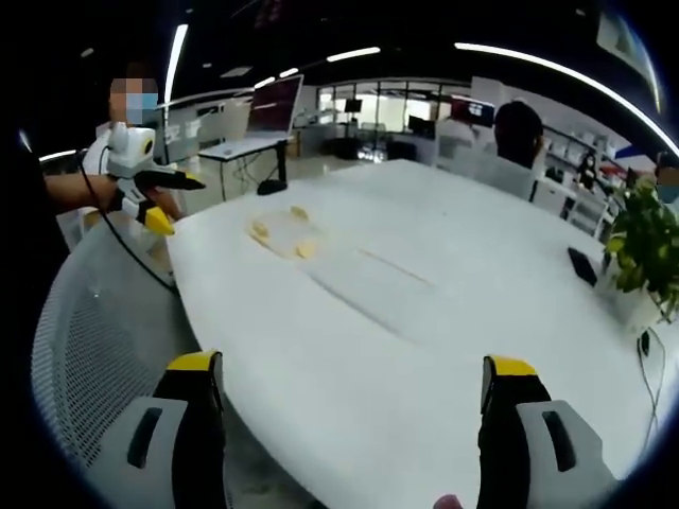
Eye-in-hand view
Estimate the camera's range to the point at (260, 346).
22.7 centimetres from the camera.
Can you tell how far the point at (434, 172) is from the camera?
It's about 96.1 centimetres away.
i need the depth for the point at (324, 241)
It's about 41.0 centimetres away.
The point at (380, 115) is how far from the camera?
It's 479.9 centimetres away.
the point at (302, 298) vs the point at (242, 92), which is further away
The point at (242, 92) lies farther out.
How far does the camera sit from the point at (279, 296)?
Somewhere near 29.4 centimetres.
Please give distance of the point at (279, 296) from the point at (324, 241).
About 15.1 centimetres apart.
